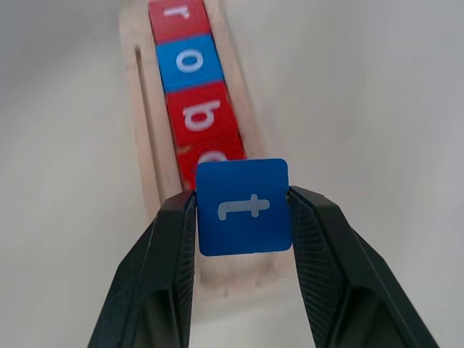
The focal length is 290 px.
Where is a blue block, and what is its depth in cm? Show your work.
Position in the image: (197, 72)
Opposite edges: (160, 70), (217, 56)
Span in the image = sqrt((217 - 160)**2 + (70 - 56)**2) = 59 px
Real span ~ 3.2 cm
Depth = focal length * real span / span in the image = 290 * 3.2 / 59 = 15.7 cm
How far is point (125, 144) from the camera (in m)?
0.153
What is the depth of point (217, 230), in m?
0.096
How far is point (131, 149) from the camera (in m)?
0.152
